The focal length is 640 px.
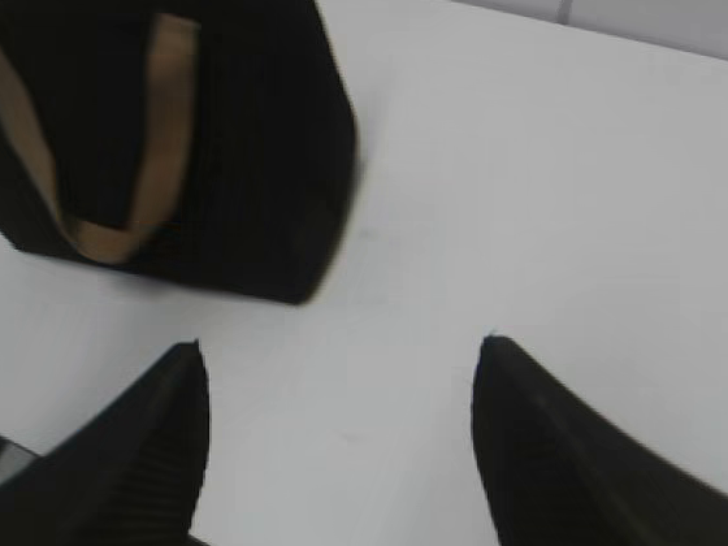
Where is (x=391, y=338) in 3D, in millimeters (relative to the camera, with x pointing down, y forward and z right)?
(45, 436, 19)

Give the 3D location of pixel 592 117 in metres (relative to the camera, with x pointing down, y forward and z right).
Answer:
(-0.134, 0.556, 0.197)

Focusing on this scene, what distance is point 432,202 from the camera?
508 millimetres

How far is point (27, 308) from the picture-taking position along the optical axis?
468 mm

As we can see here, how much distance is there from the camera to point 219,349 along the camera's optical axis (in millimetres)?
440

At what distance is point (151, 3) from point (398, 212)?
246 millimetres

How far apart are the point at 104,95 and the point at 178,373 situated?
0.975ft

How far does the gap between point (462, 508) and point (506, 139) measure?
312 millimetres

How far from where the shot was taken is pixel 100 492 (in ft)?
0.239

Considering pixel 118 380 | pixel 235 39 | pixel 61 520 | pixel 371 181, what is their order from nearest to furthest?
pixel 61 520
pixel 235 39
pixel 118 380
pixel 371 181

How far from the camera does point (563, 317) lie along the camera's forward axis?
1.436ft

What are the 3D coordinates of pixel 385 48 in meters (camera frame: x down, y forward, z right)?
(-0.224, 0.633, 0.021)

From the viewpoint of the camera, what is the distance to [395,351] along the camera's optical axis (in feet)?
1.411

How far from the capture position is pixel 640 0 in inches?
22.59

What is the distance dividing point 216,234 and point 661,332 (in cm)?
29.8

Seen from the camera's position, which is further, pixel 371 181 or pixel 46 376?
pixel 371 181

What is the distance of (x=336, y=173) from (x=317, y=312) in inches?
3.97

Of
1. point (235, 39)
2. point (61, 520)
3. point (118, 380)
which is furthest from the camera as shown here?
point (118, 380)

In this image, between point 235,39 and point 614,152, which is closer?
point 235,39

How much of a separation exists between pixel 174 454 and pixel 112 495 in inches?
0.98

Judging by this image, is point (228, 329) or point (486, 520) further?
point (228, 329)

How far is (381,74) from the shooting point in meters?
0.608

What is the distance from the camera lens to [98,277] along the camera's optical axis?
0.482 meters
